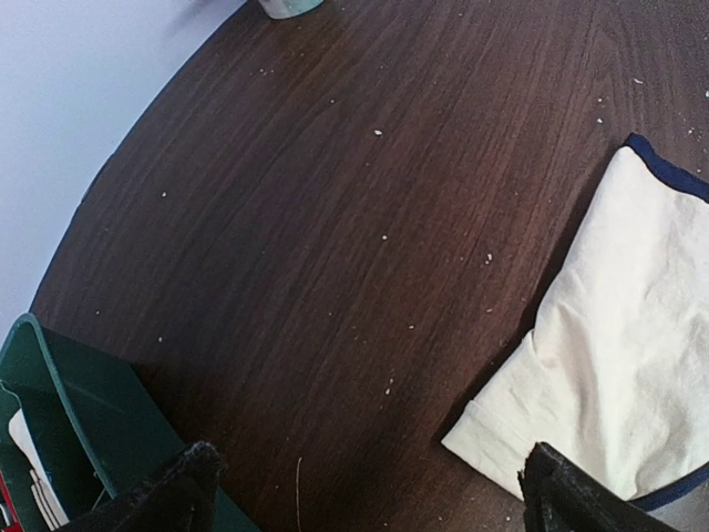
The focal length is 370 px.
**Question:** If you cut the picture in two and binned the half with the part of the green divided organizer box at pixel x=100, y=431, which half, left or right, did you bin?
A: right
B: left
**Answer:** B

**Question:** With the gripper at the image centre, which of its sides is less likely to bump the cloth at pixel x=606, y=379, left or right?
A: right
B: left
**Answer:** B

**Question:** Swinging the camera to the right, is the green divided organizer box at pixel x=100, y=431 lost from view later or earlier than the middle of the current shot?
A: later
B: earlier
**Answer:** B

